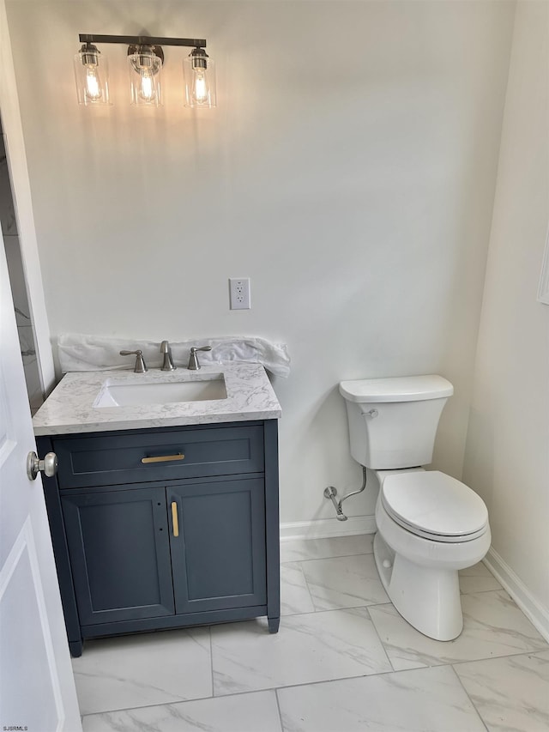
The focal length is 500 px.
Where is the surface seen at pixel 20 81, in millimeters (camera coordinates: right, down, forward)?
(-827, -924, 1637)

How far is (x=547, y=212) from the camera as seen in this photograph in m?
1.71

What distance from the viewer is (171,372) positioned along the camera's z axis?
1.89 meters

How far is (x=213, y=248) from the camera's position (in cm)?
189

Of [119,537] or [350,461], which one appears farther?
[350,461]

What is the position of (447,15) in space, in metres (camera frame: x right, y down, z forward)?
(0.61, -1.23, 1.77)

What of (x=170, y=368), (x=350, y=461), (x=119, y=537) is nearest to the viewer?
(x=119, y=537)

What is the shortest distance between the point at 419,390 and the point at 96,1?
1.74 metres

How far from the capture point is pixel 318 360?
2.08 meters

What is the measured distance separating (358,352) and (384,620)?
1026 millimetres

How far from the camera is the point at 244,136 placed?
1792mm

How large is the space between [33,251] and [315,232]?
102cm

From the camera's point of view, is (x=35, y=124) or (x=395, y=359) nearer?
(x=35, y=124)

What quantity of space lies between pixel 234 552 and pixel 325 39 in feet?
5.84

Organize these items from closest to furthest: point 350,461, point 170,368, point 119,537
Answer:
point 119,537
point 170,368
point 350,461

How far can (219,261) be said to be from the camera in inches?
75.0

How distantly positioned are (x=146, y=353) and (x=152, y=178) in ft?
2.09

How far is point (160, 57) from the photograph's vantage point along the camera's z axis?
1.65 meters

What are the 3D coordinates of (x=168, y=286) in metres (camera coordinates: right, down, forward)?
(-0.40, -0.30, 1.90)

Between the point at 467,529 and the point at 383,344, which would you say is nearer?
the point at 467,529

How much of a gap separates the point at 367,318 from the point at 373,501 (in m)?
0.87

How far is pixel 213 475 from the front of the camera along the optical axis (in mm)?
1600

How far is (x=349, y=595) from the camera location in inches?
78.0
